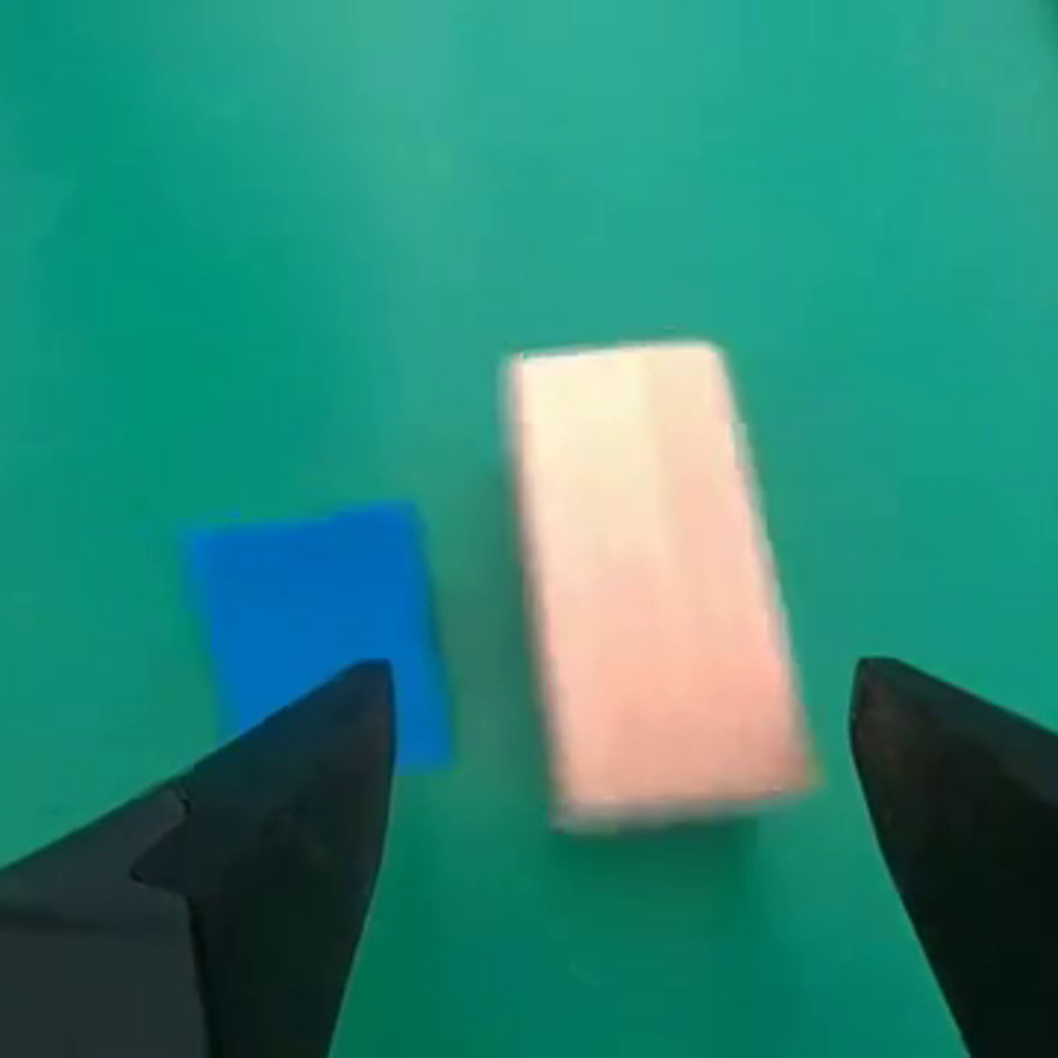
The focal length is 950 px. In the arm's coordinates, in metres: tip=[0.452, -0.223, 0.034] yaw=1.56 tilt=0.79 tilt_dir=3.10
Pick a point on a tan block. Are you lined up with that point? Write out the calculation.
Tan block: pixel (662, 642)
Going straight down, the gripper lands at: (618, 699)
Offset right in the picture ≈ 0.006 m
Offset up in the picture ≈ 0.007 m
Picture right, in the arm's axes = (cos(yaw), sin(yaw)) = (cos(1.56), sin(1.56)) = (0.011, 1.000)
Picture up, in the arm's axes = (-sin(yaw), cos(yaw)) = (-1.000, 0.011)
Move = offset right · picture right + offset up · picture up = 0.006 · (0.011, 1.000) + 0.007 · (-1.000, 0.011) = (-0.007, 0.006) m
New position = tip + move = (0.452, -0.223) + (-0.007, 0.006) = (0.445, -0.217) m
Length of the move = √((-0.007)² + 0.006²) = 0.009 m
Lined up (within 0.02 m)? 0.009 < 0.02, so yes
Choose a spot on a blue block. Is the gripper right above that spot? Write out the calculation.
Blue block: pixel (310, 589)
Going straight down, the gripper lands at: (618, 699)
Offset right in the picture ≈ -0.038 m
Offset up in the picture ≈ 0.016 m
Picture right, in the arm's axes = (cos(yaw), sin(yaw)) = (cos(1.56), sin(1.56)) = (0.011, 1.000)
Picture up, in the arm's axes = (-sin(yaw), cos(yaw)) = (-1.000, 0.011)
Move = offset right · picture right + offset up · picture up = -0.038 · (0.011, 1.000) + 0.016 · (-1.000, 0.011) = (-0.016, -0.038) m
New position = tip + move = (0.452, -0.223) + (-0.016, -0.038) = (0.436, -0.261) m
Length of the move = √((-0.016)² + (-0.038)²) = 0.041 m
Lined up (within 0.02 m)? 0.041 ≥ 0.02, so no
